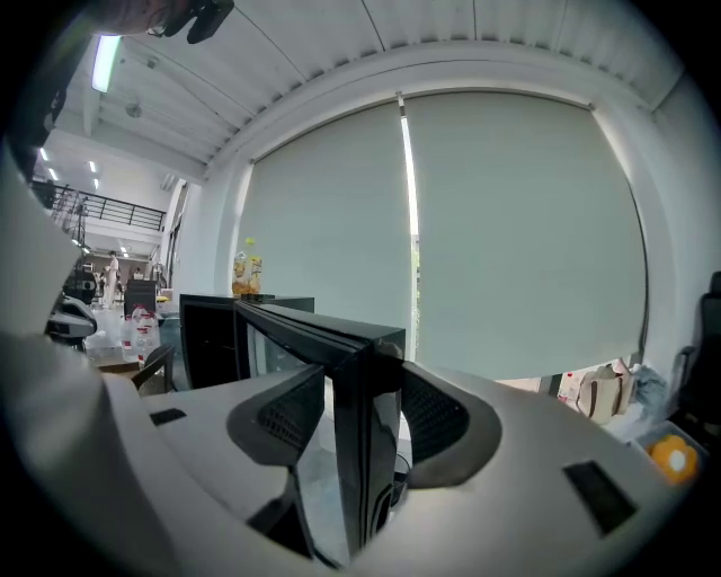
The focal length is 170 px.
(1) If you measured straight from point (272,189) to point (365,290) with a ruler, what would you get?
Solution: ~1348 mm
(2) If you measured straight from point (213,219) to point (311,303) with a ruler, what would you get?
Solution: ~1880 mm
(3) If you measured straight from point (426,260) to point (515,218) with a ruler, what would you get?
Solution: ~547 mm
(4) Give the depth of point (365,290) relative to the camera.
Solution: ~990 mm
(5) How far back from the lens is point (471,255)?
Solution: ~781 mm
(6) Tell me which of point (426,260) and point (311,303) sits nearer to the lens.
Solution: point (311,303)
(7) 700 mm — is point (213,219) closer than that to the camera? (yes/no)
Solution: no
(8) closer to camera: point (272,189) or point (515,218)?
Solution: point (515,218)
